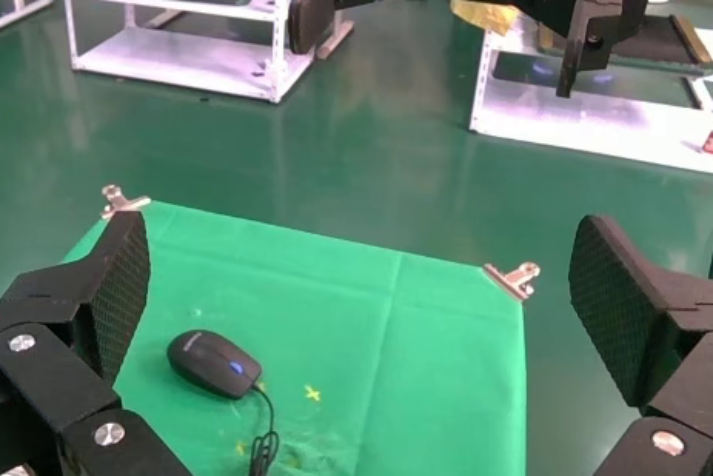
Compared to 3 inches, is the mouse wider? No.
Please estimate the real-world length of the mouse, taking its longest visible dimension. Approx. 3.8 inches.
